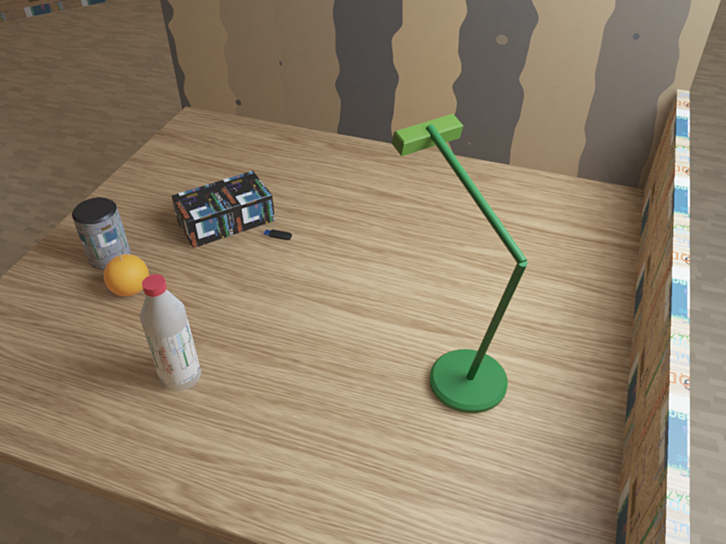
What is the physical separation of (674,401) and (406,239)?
632 millimetres

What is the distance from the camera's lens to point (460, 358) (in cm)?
103.9

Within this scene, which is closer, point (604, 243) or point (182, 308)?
point (182, 308)

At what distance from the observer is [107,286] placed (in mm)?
1142

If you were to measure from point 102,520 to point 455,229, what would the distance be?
1033mm

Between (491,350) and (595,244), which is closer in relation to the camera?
(491,350)

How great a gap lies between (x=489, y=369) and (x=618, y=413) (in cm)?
19.2

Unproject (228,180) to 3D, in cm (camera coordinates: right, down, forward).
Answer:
(-25.7, -17.4, 130.8)

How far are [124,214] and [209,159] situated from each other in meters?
0.232

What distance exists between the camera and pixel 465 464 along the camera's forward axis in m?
0.925

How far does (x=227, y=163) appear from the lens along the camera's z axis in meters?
1.465

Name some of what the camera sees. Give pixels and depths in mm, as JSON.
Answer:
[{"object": "USB stick", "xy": [278, 234], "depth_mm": 1271}, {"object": "box", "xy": [223, 208], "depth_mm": 1243}]

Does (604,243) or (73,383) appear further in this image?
(604,243)

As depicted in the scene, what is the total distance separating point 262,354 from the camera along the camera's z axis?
3.510 feet

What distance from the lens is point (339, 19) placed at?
1370 mm

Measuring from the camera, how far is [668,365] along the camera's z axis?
773 mm

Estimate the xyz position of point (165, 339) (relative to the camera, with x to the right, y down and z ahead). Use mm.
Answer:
(-270, 93, 942)

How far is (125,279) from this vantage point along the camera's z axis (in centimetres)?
112.5
